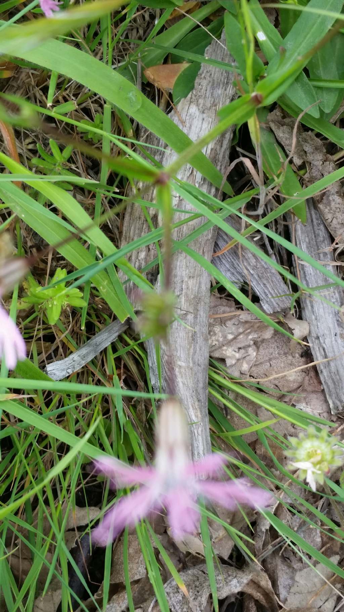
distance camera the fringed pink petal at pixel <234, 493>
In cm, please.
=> 12.5 cm
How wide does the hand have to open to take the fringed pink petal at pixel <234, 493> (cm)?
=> 0.6 cm
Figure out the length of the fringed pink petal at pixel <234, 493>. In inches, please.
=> 0.6 in
